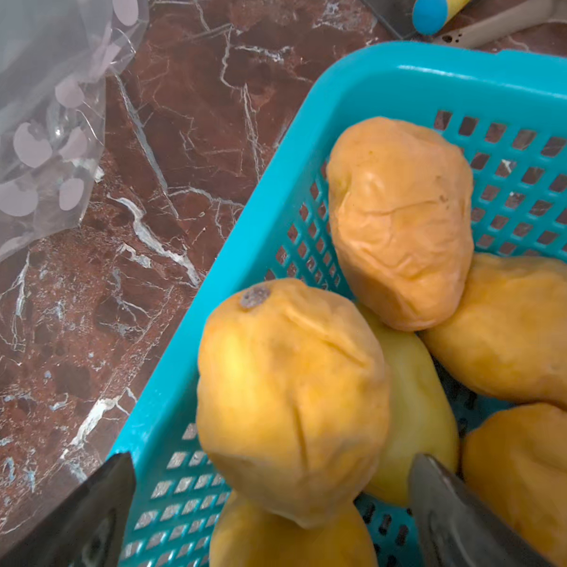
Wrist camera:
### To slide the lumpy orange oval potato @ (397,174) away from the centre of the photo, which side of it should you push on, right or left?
Left

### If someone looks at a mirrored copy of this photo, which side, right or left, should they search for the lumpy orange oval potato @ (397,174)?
Left

